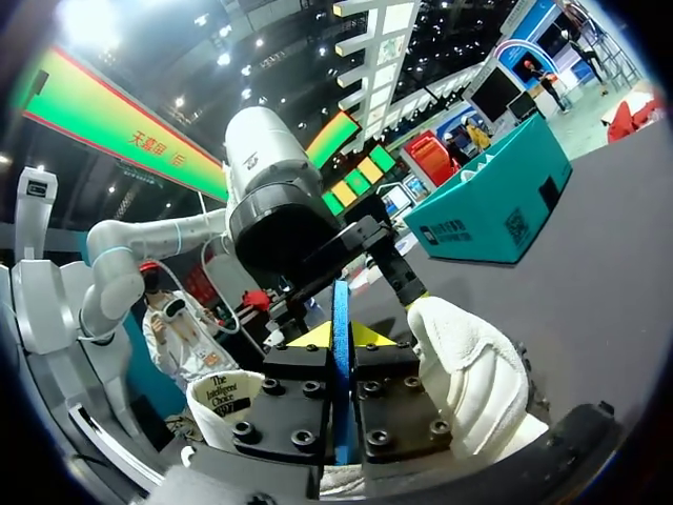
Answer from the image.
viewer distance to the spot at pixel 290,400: 2.4 in.
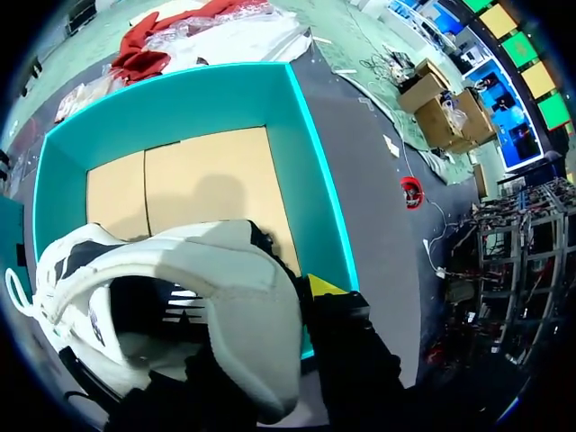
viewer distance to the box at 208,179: 10.2 in.
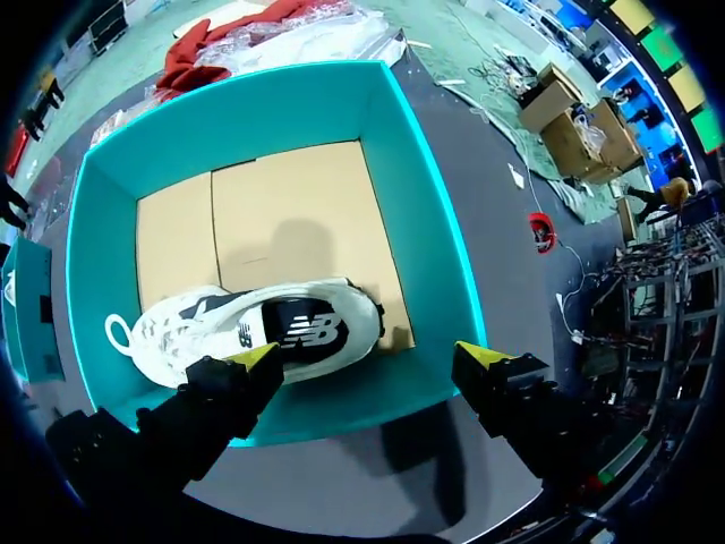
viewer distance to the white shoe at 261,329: 6.2 in.
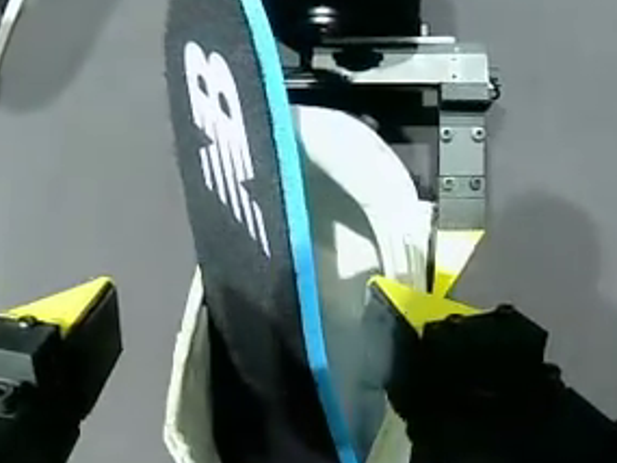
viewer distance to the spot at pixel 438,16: 9.8 in.
